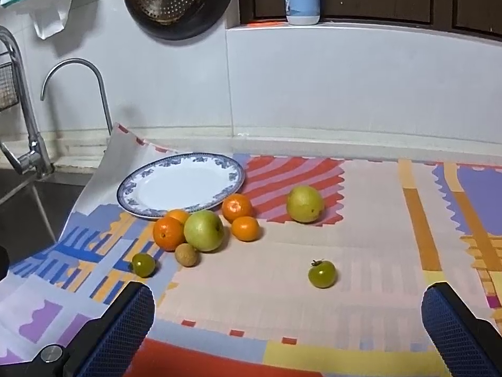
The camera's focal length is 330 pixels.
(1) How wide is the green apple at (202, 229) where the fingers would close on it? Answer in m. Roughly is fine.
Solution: around 0.05 m
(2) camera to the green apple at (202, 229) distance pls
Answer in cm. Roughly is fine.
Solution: around 37 cm
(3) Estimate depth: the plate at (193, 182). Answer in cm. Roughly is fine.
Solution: around 54 cm
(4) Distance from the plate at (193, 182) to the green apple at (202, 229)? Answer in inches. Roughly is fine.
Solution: around 8 in
